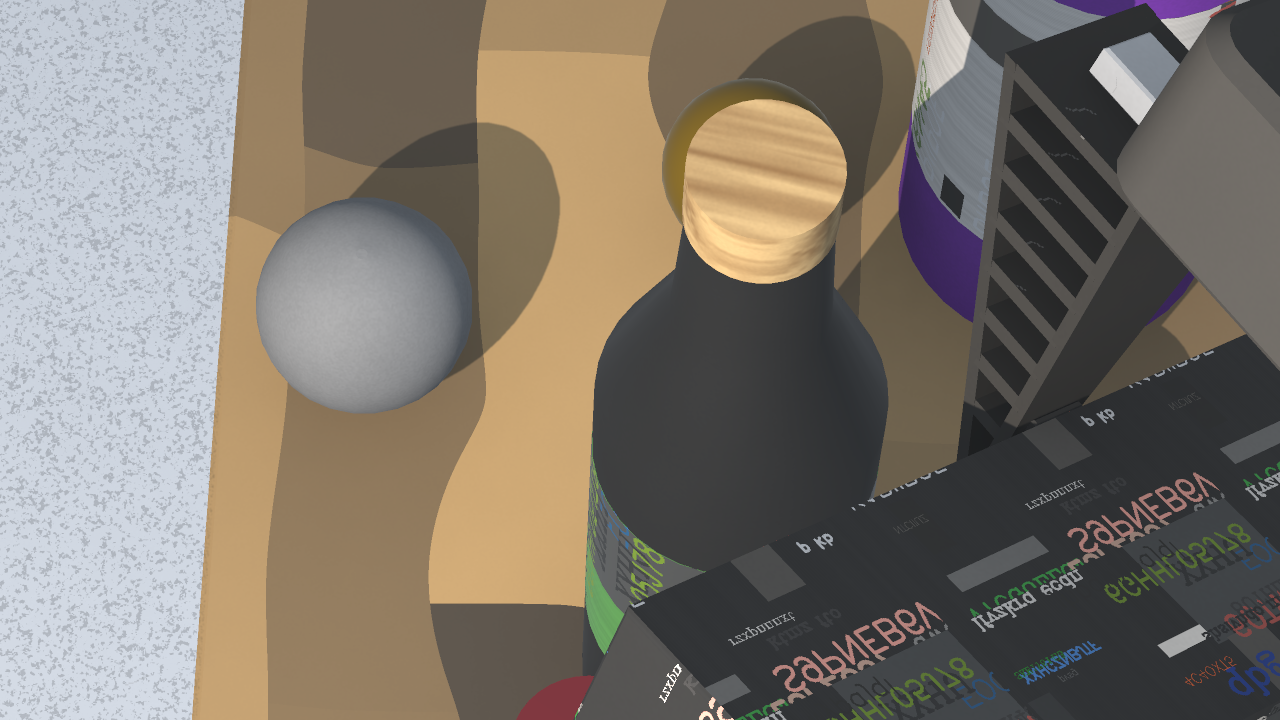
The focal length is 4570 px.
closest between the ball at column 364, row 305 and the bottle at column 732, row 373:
The bottle
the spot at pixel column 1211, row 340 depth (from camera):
1096 mm
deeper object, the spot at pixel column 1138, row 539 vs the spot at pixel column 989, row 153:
The spot at pixel column 989, row 153
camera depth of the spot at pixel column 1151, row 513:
734 mm
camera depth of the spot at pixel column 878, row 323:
1095 mm
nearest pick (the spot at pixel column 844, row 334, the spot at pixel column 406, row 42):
The spot at pixel column 844, row 334
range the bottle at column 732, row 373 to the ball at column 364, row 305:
172 mm
